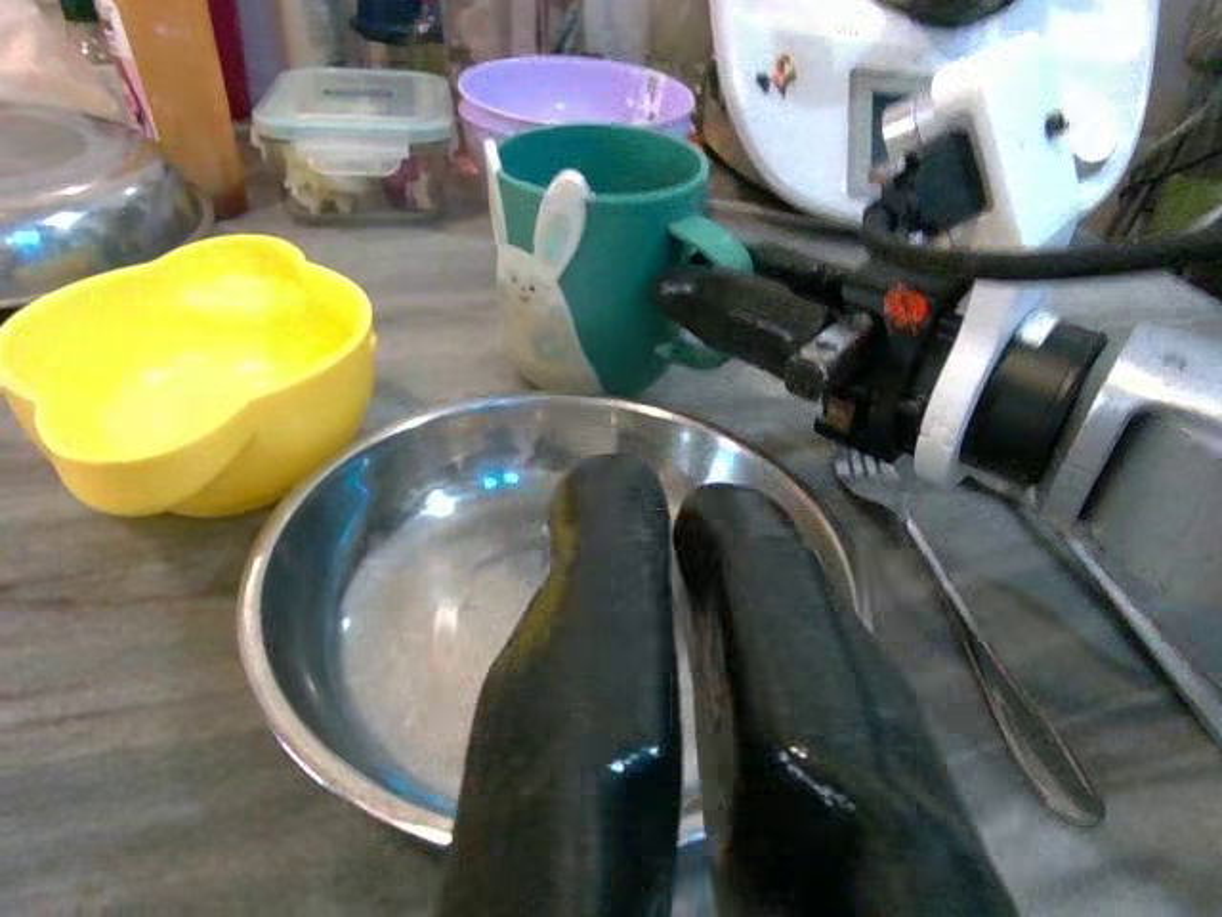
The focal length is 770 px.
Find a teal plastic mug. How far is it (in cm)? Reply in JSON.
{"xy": [596, 205], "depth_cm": 25.1}
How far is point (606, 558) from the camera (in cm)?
7.4
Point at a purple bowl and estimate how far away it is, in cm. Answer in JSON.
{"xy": [520, 94], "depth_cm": 50.6}
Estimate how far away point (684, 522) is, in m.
0.097
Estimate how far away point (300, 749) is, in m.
0.158
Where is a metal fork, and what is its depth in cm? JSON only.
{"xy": [1037, 746], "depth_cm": 21.3}
